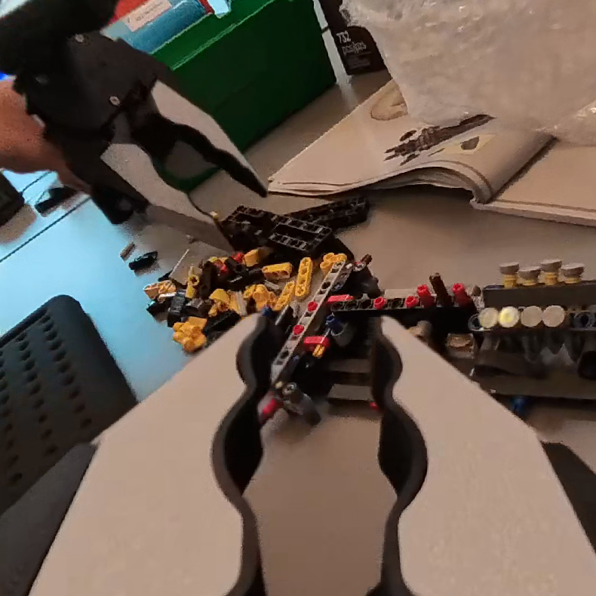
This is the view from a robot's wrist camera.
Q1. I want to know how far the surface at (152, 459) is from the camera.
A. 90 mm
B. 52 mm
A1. A. 90 mm

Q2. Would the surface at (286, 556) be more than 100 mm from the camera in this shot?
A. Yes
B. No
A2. A. Yes

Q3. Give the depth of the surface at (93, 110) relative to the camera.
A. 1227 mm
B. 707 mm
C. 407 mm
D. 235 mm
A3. C. 407 mm

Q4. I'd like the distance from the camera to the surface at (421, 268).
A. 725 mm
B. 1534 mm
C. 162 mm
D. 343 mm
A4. D. 343 mm

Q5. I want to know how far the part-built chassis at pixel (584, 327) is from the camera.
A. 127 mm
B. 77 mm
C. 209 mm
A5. C. 209 mm

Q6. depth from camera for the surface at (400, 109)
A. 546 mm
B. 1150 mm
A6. A. 546 mm

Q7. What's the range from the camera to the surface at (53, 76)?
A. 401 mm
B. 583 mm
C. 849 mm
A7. A. 401 mm

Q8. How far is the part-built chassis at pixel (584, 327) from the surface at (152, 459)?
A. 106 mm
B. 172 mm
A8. B. 172 mm

